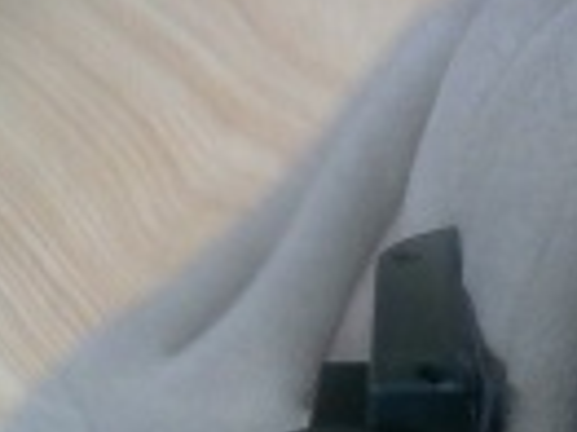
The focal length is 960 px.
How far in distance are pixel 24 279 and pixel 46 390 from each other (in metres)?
0.027

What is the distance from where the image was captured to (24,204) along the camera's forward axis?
20.5 cm

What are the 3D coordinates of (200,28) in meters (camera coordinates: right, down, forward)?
(-0.018, -0.040, 0.211)

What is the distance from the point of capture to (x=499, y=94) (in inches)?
4.30

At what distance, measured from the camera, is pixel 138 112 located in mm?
206

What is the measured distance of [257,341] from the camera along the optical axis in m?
0.152

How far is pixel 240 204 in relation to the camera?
0.182 m

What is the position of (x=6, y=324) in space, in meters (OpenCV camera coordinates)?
(-0.053, 0.021, 0.190)

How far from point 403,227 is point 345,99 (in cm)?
5.9

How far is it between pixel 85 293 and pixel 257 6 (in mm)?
70

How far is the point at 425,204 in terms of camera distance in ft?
0.392

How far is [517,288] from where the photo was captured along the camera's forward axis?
0.088m

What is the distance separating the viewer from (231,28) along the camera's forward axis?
20.7cm

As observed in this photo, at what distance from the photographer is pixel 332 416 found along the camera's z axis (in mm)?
87

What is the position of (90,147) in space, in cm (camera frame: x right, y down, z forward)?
(-4.0, -1.4, 20.6)

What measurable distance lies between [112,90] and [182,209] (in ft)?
0.131

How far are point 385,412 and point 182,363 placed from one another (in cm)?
9.1
